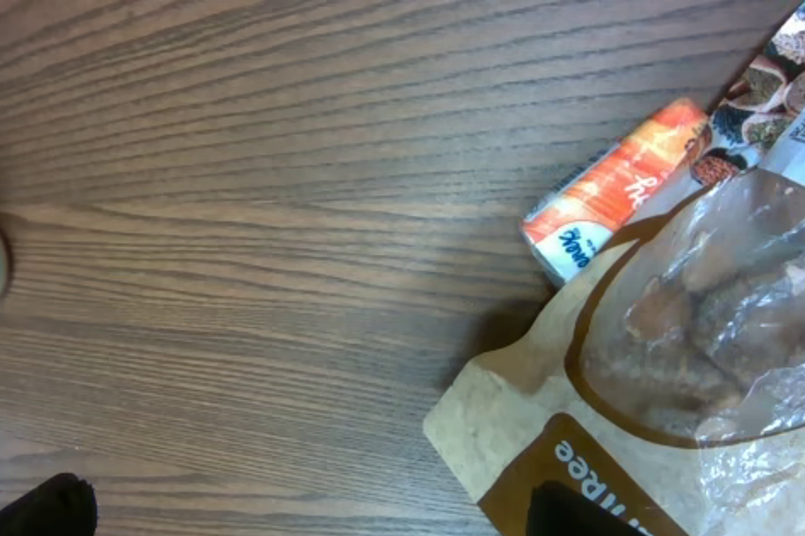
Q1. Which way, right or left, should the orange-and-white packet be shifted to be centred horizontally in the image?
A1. left

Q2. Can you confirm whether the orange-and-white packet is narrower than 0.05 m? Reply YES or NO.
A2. YES

